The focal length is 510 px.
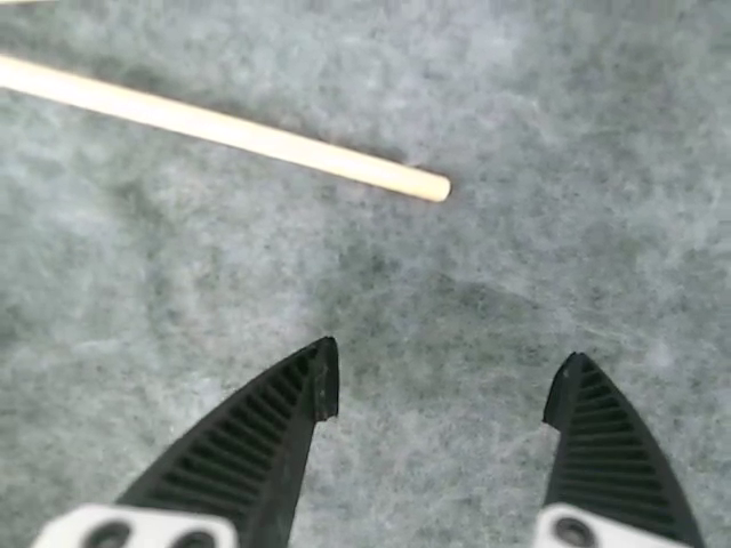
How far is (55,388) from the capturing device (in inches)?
4.96

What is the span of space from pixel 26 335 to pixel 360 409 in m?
0.082

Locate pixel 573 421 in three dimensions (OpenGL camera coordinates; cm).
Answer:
(3.8, -2.9, -10.1)

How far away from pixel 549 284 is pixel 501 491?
5.6 cm

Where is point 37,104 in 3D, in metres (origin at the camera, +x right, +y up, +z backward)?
(-0.075, 0.038, -0.114)

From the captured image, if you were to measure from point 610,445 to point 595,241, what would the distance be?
0.165ft

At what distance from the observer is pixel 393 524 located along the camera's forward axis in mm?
135

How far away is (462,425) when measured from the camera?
0.429 feet

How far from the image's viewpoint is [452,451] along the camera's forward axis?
0.433 feet

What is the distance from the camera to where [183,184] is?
11.8 centimetres

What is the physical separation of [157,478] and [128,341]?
5.4 centimetres

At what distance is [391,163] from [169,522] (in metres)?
0.080

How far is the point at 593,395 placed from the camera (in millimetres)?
108

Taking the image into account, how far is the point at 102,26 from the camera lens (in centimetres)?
11.3

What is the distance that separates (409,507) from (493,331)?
0.051m

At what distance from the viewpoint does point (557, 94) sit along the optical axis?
0.118 metres

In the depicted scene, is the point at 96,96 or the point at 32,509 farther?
the point at 32,509

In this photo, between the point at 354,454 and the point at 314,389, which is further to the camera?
the point at 354,454

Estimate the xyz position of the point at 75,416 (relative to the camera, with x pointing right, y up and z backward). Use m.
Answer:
(-0.074, -0.035, -0.127)

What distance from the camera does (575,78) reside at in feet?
0.384
